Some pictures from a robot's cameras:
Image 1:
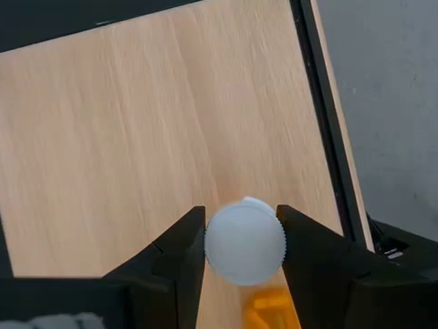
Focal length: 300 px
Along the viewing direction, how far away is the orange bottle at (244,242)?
9.4cm
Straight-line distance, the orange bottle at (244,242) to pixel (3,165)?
16.3cm
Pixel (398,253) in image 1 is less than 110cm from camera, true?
yes
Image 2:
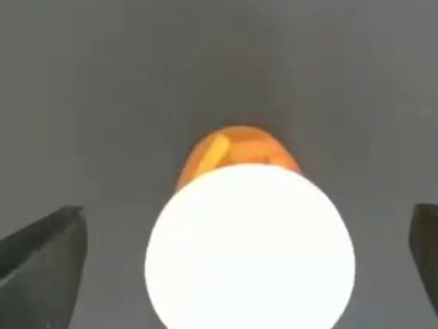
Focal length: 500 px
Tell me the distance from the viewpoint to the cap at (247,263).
10.9cm
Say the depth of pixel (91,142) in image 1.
17.3cm
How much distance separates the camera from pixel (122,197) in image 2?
17.5cm
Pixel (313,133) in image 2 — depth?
16.8cm
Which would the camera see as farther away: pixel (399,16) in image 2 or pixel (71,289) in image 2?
pixel (399,16) in image 2
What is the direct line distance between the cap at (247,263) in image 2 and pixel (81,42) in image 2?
9.5cm
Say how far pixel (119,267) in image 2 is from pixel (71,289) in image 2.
8.7cm
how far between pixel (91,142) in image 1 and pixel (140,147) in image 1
2.9cm
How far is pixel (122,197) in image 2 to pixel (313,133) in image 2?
6.9cm
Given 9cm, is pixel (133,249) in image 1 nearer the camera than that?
no
